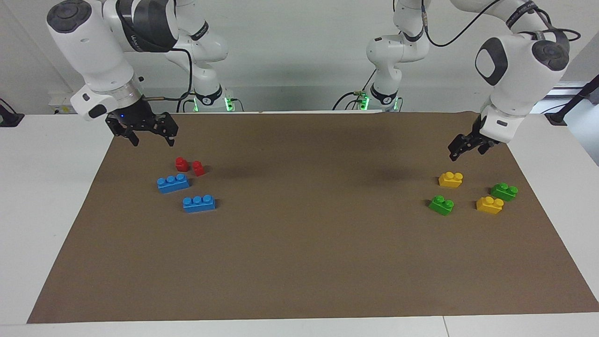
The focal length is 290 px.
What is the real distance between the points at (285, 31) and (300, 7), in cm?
15.0
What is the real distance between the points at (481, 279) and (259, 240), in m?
0.674
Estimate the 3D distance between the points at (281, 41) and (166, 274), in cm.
134.8
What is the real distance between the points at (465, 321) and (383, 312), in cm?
22.2
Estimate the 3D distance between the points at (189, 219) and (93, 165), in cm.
45.0
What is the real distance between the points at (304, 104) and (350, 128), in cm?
91.6
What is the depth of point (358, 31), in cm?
162.1
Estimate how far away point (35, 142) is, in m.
1.111
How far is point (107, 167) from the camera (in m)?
1.054
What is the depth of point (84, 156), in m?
1.082
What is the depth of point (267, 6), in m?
1.490
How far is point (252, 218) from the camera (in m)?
0.950
